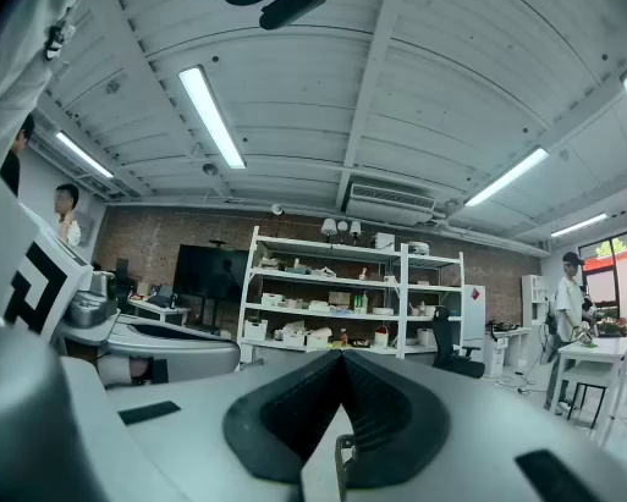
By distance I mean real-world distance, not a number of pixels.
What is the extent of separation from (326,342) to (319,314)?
0.34m

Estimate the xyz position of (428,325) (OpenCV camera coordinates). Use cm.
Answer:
(186.4, 123.4, 252.5)

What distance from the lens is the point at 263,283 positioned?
2.80 meters

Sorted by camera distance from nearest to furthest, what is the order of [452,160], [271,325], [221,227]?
1. [452,160]
2. [271,325]
3. [221,227]

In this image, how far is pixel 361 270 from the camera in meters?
2.88

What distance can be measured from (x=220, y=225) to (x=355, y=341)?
2882 mm

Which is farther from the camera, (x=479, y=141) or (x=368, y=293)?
(x=368, y=293)

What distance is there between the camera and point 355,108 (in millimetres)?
1496

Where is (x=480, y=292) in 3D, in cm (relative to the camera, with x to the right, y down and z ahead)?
(258.7, 63.7, 212.8)

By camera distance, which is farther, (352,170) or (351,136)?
(352,170)

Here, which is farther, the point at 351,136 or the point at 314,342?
the point at 314,342

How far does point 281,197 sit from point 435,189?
2.55 m

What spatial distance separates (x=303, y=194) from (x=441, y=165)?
85.84 inches

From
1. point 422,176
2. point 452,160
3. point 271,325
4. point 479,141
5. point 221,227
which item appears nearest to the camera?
point 479,141

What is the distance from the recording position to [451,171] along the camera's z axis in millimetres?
1926

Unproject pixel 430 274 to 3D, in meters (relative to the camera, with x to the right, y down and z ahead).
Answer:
(2.049, 0.400, 2.816)

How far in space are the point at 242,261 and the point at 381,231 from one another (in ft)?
7.60

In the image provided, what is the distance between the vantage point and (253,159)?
2.30 metres

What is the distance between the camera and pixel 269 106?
5.325 ft

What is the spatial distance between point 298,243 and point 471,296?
105.05 inches

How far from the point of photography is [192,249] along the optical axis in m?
2.65

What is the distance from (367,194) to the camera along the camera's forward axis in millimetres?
2400

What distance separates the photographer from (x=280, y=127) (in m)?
1.87
